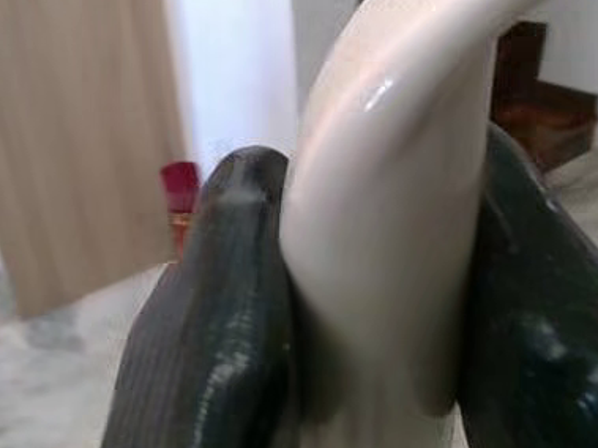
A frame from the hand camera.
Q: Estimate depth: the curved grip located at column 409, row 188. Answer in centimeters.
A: About 5.7 centimetres
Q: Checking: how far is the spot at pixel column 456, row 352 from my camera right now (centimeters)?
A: About 7.1 centimetres
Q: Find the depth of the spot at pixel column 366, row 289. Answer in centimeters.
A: About 6.2 centimetres
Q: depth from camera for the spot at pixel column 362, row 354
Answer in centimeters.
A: About 6.7 centimetres
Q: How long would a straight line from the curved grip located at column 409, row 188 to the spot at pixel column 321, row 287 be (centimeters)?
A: About 1.4 centimetres
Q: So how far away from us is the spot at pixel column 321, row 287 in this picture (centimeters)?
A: About 6.4 centimetres
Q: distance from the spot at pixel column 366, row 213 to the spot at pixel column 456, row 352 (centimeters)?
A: About 2.3 centimetres
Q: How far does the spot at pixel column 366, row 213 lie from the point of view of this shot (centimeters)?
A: About 5.8 centimetres
